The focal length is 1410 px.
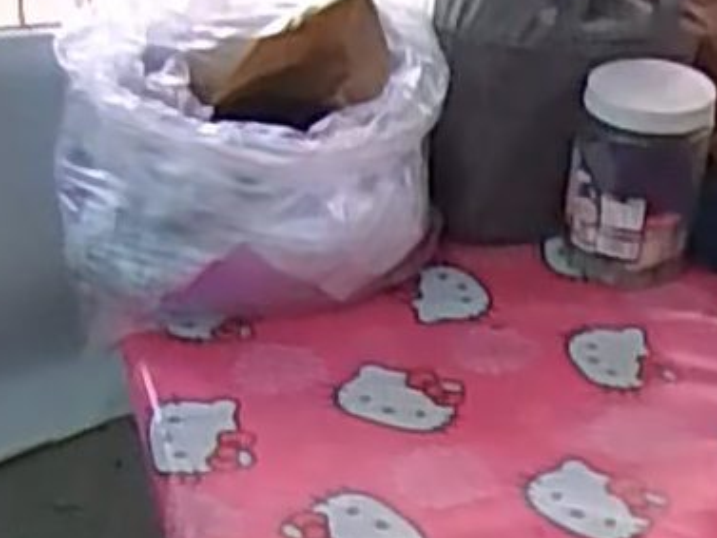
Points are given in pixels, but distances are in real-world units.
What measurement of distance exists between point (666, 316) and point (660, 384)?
0.08 meters

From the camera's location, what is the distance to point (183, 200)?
3.324 ft

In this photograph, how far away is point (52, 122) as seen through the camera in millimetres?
1086

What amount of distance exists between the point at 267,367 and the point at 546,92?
29.6 cm

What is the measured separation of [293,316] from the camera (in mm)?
1038

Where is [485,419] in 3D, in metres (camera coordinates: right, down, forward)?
(0.087, 0.103, 0.963)

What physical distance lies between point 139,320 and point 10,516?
0.32 metres

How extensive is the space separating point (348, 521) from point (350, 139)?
10.69 inches

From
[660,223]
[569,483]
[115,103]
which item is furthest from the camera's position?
[660,223]

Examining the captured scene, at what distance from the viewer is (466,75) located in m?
1.08

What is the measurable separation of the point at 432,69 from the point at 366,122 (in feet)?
0.30

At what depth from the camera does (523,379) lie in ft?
3.31

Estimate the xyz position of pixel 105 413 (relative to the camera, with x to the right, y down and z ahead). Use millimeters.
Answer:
(-218, 124, 1203)

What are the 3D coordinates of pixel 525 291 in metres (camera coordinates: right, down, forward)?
(0.130, 0.018, 1.096)

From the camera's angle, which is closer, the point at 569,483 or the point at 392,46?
the point at 569,483

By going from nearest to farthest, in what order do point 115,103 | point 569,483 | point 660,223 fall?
point 569,483 → point 115,103 → point 660,223

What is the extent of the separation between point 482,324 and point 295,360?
147 millimetres

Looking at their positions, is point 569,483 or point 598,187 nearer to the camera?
point 569,483

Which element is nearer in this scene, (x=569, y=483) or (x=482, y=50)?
(x=569, y=483)

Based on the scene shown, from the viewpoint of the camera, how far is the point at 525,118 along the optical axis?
108.8cm

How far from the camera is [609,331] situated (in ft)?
3.44

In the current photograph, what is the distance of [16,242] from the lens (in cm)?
112.0

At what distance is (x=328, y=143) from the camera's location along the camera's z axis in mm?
975
